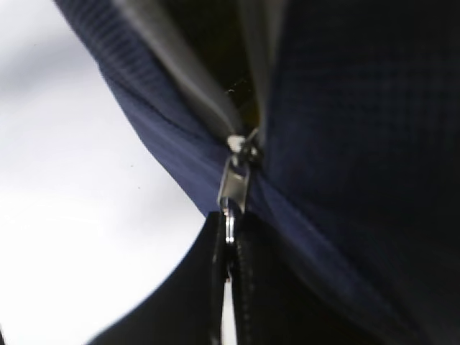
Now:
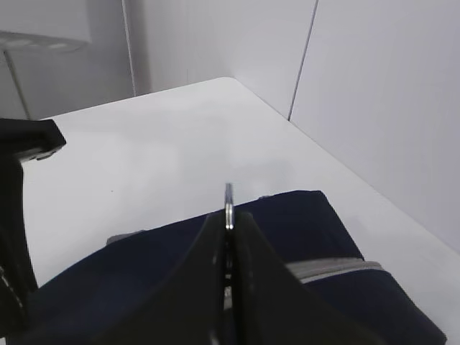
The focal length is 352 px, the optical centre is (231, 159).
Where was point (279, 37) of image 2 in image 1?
out of view
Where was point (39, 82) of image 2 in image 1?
out of view
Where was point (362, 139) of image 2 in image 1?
out of view
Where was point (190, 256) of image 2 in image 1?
on the gripper
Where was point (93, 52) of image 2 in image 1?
out of view
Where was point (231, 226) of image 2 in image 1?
on the gripper
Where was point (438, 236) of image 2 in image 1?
out of view
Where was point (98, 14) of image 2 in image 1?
out of view
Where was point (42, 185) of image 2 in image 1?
out of view
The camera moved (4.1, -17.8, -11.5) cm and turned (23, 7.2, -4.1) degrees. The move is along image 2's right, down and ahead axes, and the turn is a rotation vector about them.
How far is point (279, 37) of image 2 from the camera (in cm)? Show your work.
Match in image 1: out of view, so can't triangulate
Depth by eye: about 62.5 cm
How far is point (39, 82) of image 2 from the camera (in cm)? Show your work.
Match in image 1: out of view, so can't triangulate
Depth by eye: about 100.3 cm
